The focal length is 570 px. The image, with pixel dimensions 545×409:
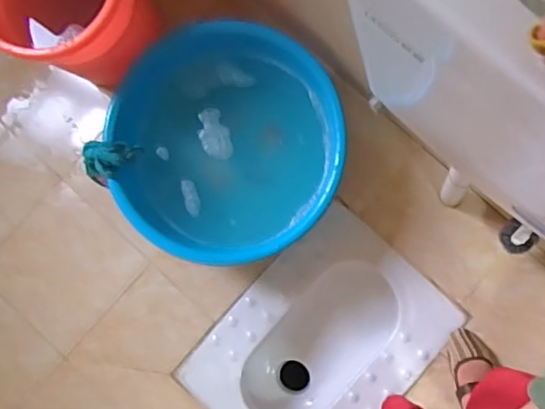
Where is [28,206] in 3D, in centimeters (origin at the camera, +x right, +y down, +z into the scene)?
(-59.0, 1.0, 151.3)

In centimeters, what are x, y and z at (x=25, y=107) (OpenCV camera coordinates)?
(-58.1, -22.7, 148.7)

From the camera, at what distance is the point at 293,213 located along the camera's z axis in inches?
49.18

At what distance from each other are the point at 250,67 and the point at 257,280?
47.2 cm

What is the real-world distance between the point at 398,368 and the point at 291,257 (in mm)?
346

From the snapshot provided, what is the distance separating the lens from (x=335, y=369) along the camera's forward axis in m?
1.356

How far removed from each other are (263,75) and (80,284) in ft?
2.134

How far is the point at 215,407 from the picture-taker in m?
1.319

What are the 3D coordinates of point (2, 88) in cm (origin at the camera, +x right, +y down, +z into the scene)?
(-63.1, -27.2, 149.1)

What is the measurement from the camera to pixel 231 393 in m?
1.315

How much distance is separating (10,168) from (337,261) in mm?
827

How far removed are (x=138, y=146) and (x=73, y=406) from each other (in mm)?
645

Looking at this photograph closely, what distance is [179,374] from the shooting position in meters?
1.344

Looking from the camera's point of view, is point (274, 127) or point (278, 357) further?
point (278, 357)

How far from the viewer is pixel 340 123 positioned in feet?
3.799

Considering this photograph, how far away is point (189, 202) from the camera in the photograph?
1.278 meters

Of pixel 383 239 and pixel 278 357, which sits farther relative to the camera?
pixel 278 357

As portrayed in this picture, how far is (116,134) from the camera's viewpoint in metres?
1.227

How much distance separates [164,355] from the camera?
53.23 inches

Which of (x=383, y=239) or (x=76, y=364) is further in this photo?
(x=76, y=364)

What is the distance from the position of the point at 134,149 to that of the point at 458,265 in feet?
2.388
